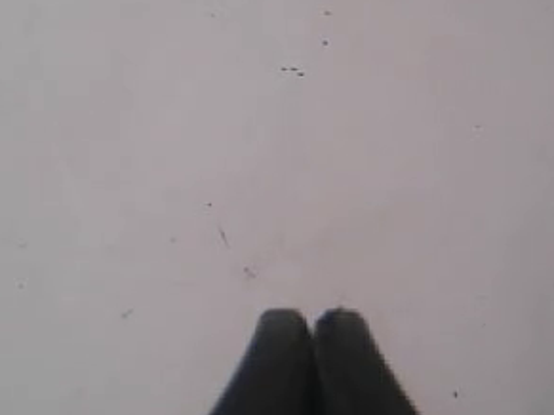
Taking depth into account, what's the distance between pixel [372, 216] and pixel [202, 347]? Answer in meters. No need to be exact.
0.06m
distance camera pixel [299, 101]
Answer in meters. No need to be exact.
0.31m
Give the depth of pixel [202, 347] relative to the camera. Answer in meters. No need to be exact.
0.26m
